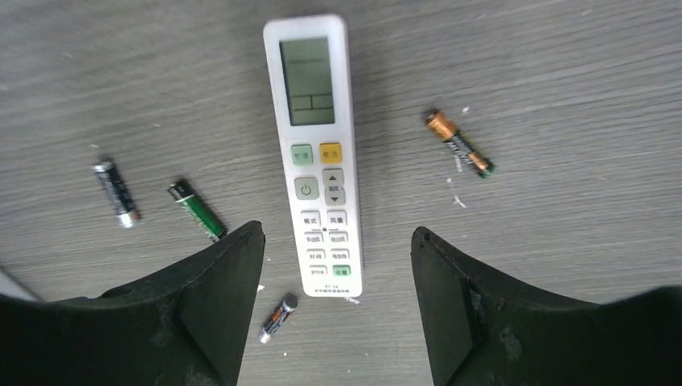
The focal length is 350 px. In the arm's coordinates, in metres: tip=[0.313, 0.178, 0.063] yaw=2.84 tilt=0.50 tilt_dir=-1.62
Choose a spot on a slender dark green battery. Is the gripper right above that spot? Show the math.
Slender dark green battery: at (181, 190)
Spot straight below the gripper: (345, 204)
Gap right in the picture ≈ -0.098 m
Gap up in the picture ≈ -0.003 m
Picture right, in the arm's axes = (cos(yaw), sin(yaw)) = (cos(2.84), sin(2.84)) = (-0.955, 0.297)
Picture up, in the arm's axes = (-sin(yaw), cos(yaw)) = (-0.297, -0.955)
Move = gap right × picture right + gap up × picture up = -0.098 × (-0.955, 0.297) + (-0.003) × (-0.297, -0.955) = (0.094, -0.026) m
New position = tip + move = (0.313, 0.178) + (0.094, -0.026) = (0.407, 0.152) m
Distance to move = √(0.094² + (-0.026)²) = 0.098 m
Lined up (within 0.02 m)? 0.098 ≥ 0.02, so no
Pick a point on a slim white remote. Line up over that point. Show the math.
Slim white remote: at (306, 40)
Spot straight below the gripper: (345, 204)
Gap right in the picture ≈ -0.016 m
Gap up in the picture ≈ 0.077 m
Picture right, in the arm's axes = (cos(yaw), sin(yaw)) = (cos(2.84), sin(2.84)) = (-0.955, 0.297)
Picture up, in the arm's axes = (-sin(yaw), cos(yaw)) = (-0.297, -0.955)
Move = gap right × picture right + gap up × picture up = -0.016 × (-0.955, 0.297) + 0.077 × (-0.297, -0.955) = (-0.008, -0.078) m
New position = tip + move = (0.313, 0.178) + (-0.008, -0.078) = (0.305, 0.100) m
Distance to move = √((-0.008)² + (-0.078)²) = 0.078 m
Already lined up (within 0.02 m)? 0.078 ≥ 0.02, so no
